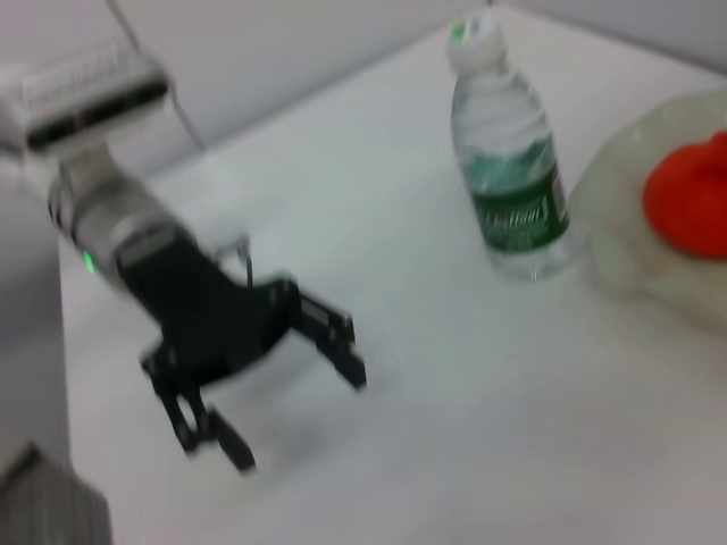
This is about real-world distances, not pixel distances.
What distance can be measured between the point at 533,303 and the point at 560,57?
1.149 ft

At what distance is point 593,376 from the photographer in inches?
15.84

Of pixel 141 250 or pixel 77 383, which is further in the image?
pixel 77 383

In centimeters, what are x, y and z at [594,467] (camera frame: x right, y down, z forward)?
(11.6, 10.0, 36.0)

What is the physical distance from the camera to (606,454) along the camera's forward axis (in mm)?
363

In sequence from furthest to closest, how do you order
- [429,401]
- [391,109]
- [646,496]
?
1. [391,109]
2. [429,401]
3. [646,496]

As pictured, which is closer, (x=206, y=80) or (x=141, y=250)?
(x=141, y=250)

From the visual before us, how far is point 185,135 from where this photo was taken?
2.731ft

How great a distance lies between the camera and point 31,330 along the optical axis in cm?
88.3

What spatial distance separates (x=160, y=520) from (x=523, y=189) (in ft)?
0.99

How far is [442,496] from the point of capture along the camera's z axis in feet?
1.23

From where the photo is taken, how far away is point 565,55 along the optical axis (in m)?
0.70

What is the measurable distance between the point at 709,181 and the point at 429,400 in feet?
0.69

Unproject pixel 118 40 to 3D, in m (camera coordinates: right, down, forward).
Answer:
(-0.271, -0.252, 0.747)

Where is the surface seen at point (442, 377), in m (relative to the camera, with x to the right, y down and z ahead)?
(0.045, 0.066, 0.438)

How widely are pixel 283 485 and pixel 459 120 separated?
245 mm

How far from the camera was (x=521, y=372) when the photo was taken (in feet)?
1.38

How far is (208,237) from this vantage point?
2.195 ft

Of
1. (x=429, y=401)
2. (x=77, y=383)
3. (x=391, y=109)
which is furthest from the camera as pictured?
(x=391, y=109)

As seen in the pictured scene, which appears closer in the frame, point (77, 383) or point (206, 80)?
point (77, 383)

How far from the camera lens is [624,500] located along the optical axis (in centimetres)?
34.2

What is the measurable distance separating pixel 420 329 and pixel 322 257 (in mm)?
141

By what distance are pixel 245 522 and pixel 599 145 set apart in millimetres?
397
